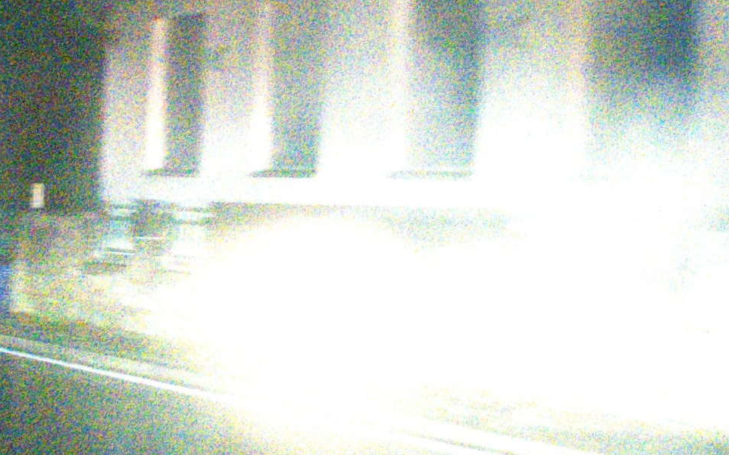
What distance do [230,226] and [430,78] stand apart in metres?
2.36

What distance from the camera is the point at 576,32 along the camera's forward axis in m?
10.1

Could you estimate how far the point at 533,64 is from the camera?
1046 cm

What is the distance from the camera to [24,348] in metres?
12.9

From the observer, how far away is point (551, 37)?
10.3m

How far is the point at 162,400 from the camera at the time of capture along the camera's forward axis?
1275 centimetres

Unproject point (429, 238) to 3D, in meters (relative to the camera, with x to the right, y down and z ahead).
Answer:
(0.51, 0.08, 9.67)

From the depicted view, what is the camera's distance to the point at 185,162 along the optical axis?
1526 centimetres

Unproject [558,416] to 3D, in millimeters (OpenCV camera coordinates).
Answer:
(1302, 1204, 8185)

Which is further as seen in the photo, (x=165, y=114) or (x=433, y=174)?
(x=165, y=114)

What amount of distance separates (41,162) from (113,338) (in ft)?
61.5

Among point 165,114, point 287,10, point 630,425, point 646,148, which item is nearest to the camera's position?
point 630,425

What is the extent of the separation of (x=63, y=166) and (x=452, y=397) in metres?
22.1

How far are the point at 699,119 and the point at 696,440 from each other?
9.35ft

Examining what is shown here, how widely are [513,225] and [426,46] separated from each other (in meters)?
2.14

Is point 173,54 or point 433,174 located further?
point 173,54

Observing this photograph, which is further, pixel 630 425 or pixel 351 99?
pixel 351 99

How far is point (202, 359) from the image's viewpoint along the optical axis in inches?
438

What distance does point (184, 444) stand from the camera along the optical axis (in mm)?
14577

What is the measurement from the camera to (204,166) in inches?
585

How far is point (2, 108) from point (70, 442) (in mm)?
21084

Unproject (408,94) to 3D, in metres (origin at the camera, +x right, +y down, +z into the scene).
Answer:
(0.44, -1.24, 11.91)

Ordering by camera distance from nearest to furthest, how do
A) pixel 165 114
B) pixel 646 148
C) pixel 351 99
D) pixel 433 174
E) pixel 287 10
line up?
pixel 646 148
pixel 433 174
pixel 351 99
pixel 287 10
pixel 165 114
